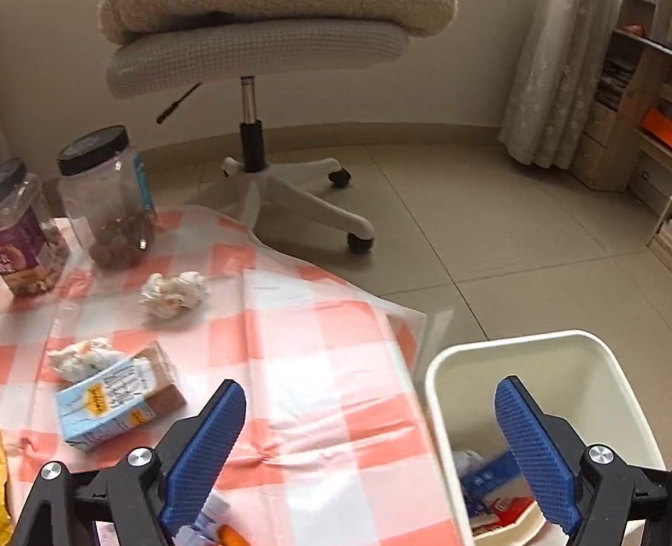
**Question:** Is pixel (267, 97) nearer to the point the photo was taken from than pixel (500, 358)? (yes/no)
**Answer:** no

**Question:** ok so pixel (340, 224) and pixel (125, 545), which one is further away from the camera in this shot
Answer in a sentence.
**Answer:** That's pixel (340, 224).

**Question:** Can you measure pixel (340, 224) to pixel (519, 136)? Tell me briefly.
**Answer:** Best guess: 854 mm.

